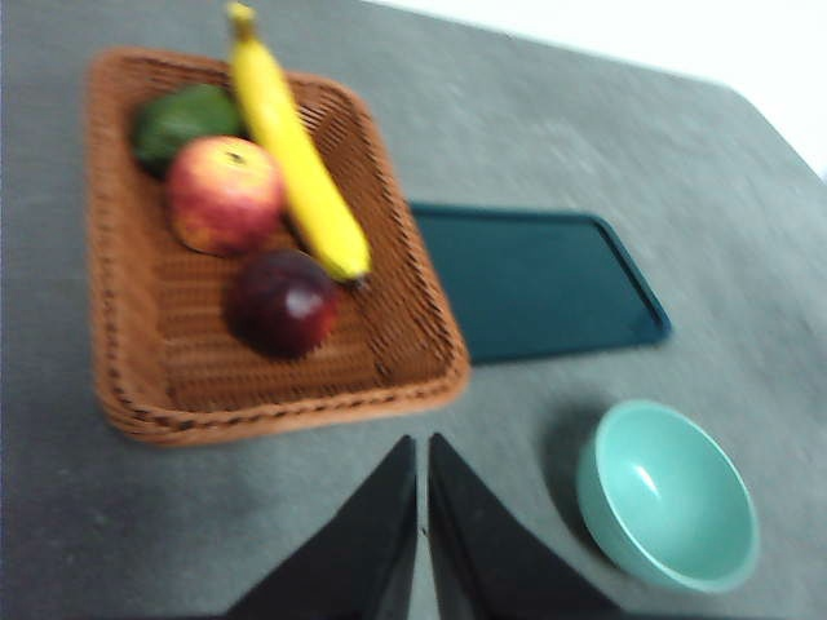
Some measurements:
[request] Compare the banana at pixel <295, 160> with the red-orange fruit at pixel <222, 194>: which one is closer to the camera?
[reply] The red-orange fruit is closer.
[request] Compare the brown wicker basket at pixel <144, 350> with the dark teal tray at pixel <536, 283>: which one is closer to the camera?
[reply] The brown wicker basket is closer.
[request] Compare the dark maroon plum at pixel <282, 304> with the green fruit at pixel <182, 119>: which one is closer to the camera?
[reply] The dark maroon plum is closer.
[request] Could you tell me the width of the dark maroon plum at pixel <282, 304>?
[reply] Around 6.0 centimetres, I'd say.
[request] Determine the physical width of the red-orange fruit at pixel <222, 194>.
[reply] Something like 6.8 centimetres.
